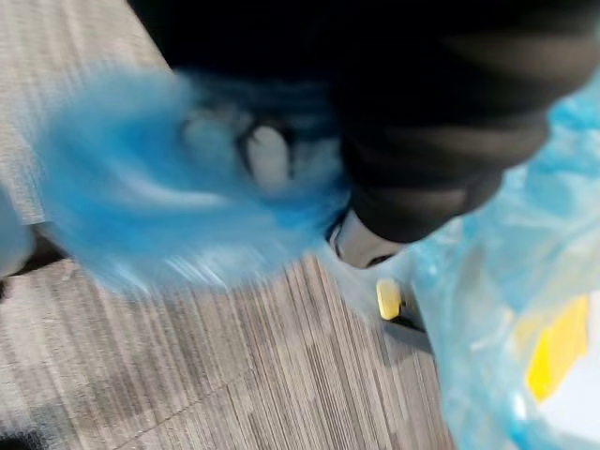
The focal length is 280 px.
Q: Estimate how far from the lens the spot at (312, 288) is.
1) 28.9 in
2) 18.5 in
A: 1) 28.9 in
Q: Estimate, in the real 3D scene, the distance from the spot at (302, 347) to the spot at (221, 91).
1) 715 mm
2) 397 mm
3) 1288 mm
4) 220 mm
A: 1) 715 mm
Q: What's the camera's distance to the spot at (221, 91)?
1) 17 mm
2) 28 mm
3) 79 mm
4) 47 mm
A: 3) 79 mm
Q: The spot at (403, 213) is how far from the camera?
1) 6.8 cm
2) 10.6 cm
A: 1) 6.8 cm
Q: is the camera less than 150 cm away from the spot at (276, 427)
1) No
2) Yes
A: 2) Yes
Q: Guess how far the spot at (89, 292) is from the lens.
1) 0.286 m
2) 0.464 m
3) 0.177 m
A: 2) 0.464 m
